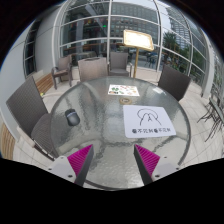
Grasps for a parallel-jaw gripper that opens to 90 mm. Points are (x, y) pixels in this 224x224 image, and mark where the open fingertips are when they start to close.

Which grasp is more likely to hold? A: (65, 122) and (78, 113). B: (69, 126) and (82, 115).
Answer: A

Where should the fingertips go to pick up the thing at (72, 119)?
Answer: [[65, 121], [79, 114]]

